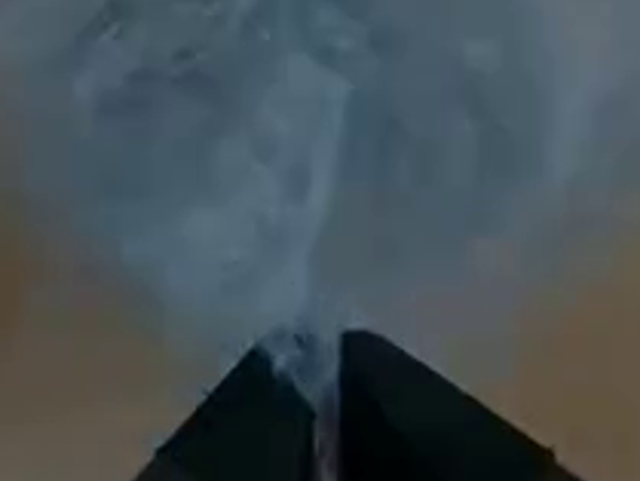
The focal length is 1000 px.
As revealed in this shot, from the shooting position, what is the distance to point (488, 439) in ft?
0.265

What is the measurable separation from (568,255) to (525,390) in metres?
0.040

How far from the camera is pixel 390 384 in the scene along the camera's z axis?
9.1 centimetres

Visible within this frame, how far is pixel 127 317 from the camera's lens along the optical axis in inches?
9.84

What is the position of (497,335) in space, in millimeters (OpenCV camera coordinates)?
(48, 26, 281)

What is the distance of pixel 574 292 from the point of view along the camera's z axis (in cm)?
28.9

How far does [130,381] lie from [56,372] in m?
0.019

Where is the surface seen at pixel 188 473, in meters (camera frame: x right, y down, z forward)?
(-0.010, 0.017, 0.071)

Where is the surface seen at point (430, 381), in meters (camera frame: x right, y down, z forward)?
(0.010, 0.013, 0.093)

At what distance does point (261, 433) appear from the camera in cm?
7.9

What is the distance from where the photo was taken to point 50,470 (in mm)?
242

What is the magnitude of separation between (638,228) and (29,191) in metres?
0.173

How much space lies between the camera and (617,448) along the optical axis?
0.290 meters

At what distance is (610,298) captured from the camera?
29.2 centimetres

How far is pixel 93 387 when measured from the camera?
0.246 meters

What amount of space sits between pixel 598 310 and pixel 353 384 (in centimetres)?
21.2
